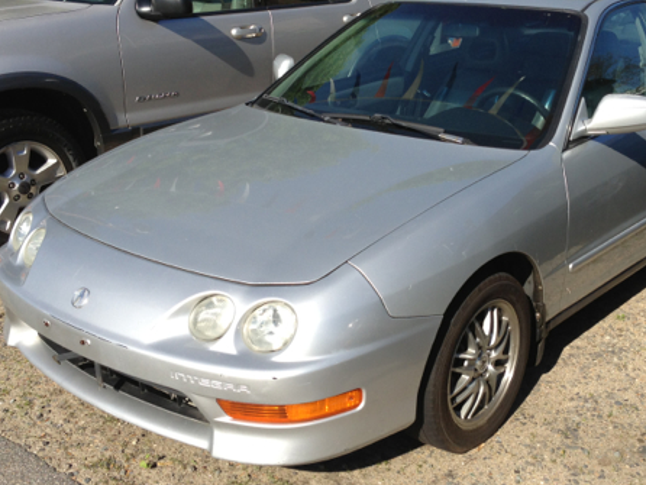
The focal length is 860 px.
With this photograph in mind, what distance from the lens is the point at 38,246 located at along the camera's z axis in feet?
10.6

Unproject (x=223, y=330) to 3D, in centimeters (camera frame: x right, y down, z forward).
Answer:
(-30, 27, 268)

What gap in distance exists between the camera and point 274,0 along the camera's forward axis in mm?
6032

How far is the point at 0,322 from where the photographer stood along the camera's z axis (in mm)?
4303

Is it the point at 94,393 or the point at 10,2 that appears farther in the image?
the point at 10,2

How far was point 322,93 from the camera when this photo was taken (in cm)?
416

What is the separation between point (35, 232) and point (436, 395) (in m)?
1.60

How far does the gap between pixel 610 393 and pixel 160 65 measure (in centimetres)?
334

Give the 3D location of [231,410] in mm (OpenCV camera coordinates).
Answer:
(-286, 524, 2727)

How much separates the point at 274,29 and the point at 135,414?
3.68 metres

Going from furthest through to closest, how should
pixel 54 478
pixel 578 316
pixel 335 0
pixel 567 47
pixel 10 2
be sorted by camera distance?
pixel 335 0 > pixel 10 2 > pixel 578 316 > pixel 567 47 > pixel 54 478

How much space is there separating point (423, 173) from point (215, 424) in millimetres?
1206

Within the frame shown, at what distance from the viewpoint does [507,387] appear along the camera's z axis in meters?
3.38

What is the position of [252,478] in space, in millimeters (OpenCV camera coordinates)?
(-253, 856, 3175)

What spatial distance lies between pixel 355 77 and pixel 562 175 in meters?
1.21

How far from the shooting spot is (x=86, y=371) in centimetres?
314

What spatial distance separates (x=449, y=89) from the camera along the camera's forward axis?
3.82 meters

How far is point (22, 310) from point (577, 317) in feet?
9.01

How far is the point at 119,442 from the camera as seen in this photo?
133 inches

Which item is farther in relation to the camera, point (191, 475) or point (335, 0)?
point (335, 0)

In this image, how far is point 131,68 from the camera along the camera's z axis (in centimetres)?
530

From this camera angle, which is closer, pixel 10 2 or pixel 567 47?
pixel 567 47

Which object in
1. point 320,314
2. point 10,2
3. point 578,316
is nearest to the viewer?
point 320,314
